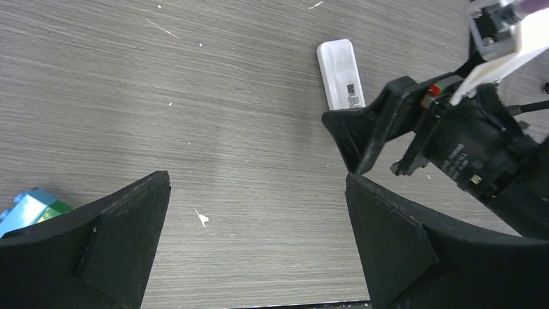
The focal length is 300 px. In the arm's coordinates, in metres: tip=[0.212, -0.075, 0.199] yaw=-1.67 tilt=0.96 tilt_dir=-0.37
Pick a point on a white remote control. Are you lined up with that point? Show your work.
White remote control: pixel (335, 53)
Going straight down, the gripper lands at: (194, 164)
Gap right in the picture ≈ 0.164 m
Gap up in the picture ≈ 0.135 m
Picture right, in the arm's axes = (cos(yaw), sin(yaw)) = (cos(-1.67), sin(-1.67)) = (-0.099, -0.995)
Picture up, in the arm's axes = (-sin(yaw), cos(yaw)) = (0.995, -0.099)
Move = gap right × picture right + gap up × picture up = 0.164 × (-0.099, -0.995) + 0.135 × (0.995, -0.099) = (0.118, -0.177) m
Target = tip + move = (0.212, -0.075) + (0.118, -0.177) = (0.330, -0.252) m
Length of the move = √(0.118² + (-0.177)²) = 0.213 m
Lined up (within 0.02 m)? 0.213 ≥ 0.02, so no
